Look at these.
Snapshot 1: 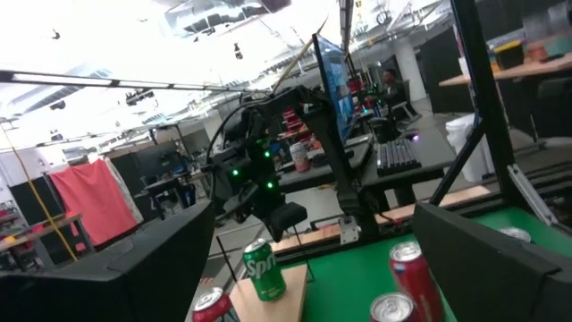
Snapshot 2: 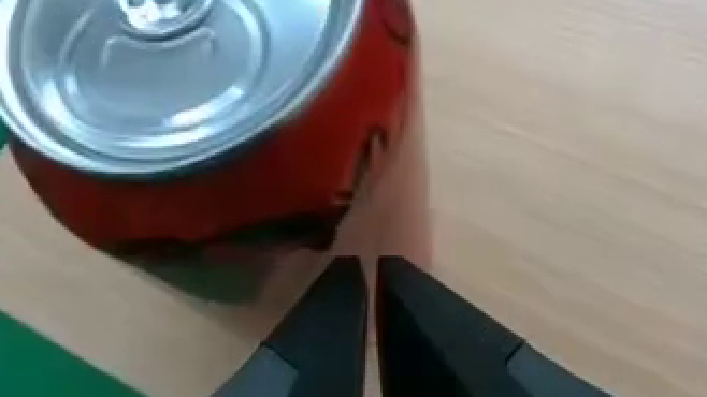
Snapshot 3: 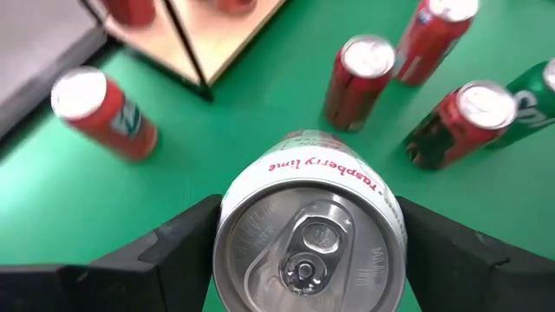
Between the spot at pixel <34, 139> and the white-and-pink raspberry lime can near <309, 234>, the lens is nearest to the white-and-pink raspberry lime can near <309, 234>.
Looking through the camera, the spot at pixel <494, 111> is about 1 foot away.
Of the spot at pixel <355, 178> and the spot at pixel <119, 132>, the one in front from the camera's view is the spot at pixel <355, 178>.
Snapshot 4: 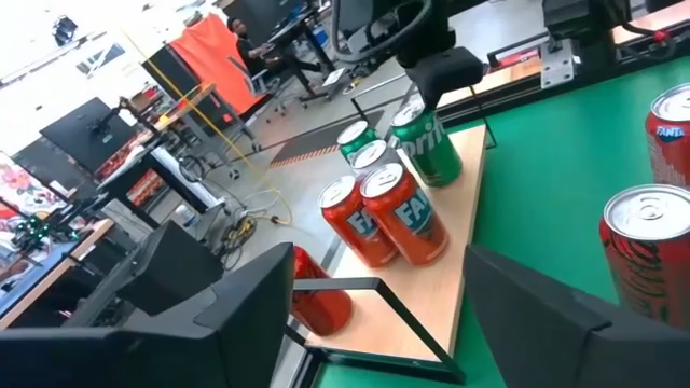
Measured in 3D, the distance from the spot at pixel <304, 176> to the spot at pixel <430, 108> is 9 feet.
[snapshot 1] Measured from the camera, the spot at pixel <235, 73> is 16 feet away.
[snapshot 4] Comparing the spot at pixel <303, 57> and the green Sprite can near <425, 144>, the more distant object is the spot at pixel <303, 57>.
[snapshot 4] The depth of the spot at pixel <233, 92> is 18 feet.
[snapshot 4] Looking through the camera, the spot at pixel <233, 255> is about 9 feet away.
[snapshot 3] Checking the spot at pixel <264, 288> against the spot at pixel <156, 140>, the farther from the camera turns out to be the spot at pixel <156, 140>.
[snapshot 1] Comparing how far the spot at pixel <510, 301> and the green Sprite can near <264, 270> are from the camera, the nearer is the spot at pixel <510, 301>.
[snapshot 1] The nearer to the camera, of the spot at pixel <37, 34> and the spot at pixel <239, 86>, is the spot at pixel <37, 34>.
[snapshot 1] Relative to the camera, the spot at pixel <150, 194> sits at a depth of 14 feet.
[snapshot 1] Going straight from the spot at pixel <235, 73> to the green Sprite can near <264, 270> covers 15 feet.
